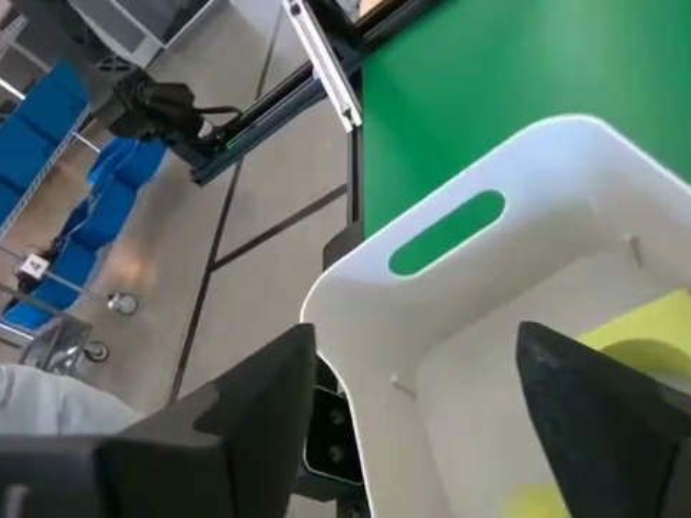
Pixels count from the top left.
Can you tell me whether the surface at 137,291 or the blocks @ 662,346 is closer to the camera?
blocks @ 662,346

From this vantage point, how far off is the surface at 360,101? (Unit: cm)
46.5

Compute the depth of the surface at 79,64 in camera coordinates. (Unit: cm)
50.3

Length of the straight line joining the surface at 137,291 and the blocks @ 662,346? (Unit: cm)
316.8

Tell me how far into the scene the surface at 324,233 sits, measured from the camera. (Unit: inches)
74.2

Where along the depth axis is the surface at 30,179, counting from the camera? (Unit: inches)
102.2

